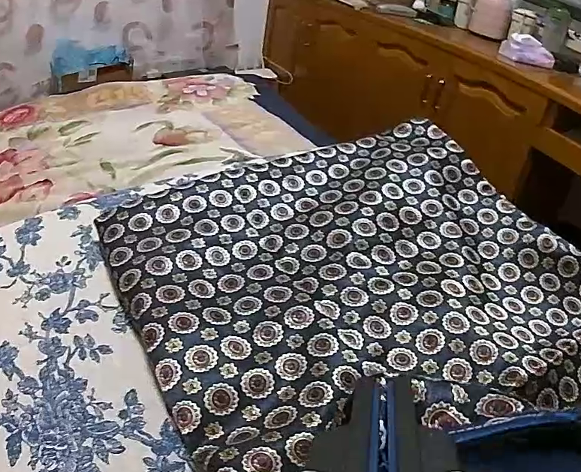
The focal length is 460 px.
Q1. Is the surface at (492,265) or is the surface at (48,448) the farther one from the camera?
A1. the surface at (492,265)

Q2. please estimate depth for the surface at (347,154)
Report lengths in mm.
A2. Around 369 mm.

Q3. Let me know the depth of the surface at (148,170). Report lengths in mm.
A3. It's 949 mm away.

Q4. Camera-to-surface at (313,9) range, in mm?
A4. It's about 1842 mm away.

Q5. Give an estimate of the distance between the surface at (313,9) and the surface at (48,448). Report lengths in mm.
A5. Somewhere around 1977 mm.

Q6. what is distance of the surface at (171,21) to the camera
Report lengths in mm.
A6. Maybe 1888 mm.

Q7. I want to know how far the surface at (86,460) is from the camera. Report lengths in mm.
A7. Roughly 189 mm from the viewpoint.

